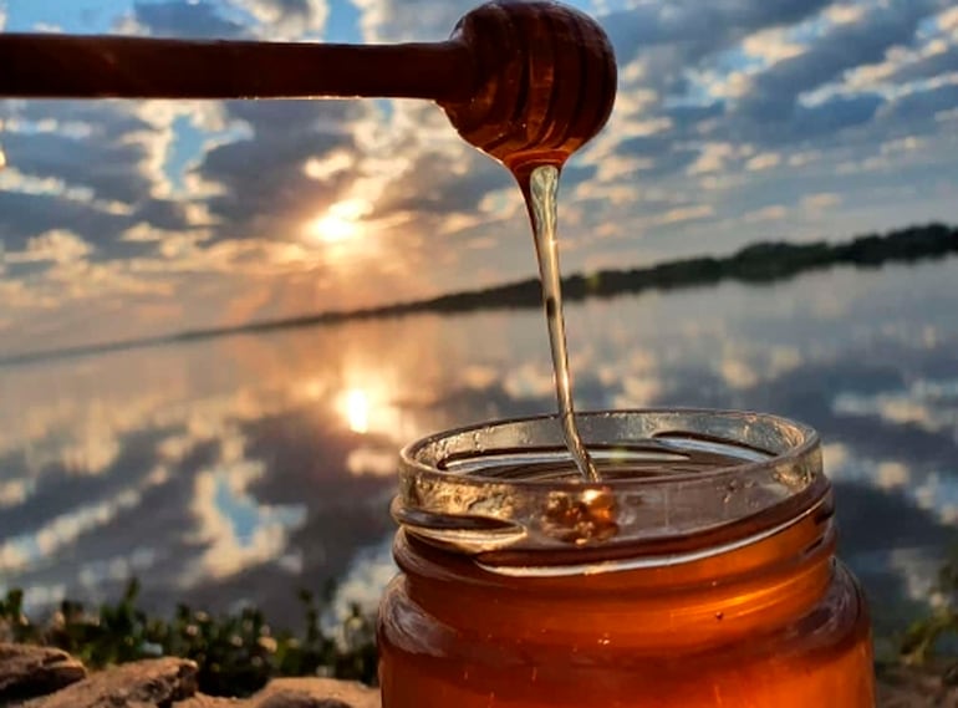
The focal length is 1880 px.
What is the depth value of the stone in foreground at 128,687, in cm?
approximately 82.8 centimeters
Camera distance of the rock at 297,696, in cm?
approximately 85.3 centimeters
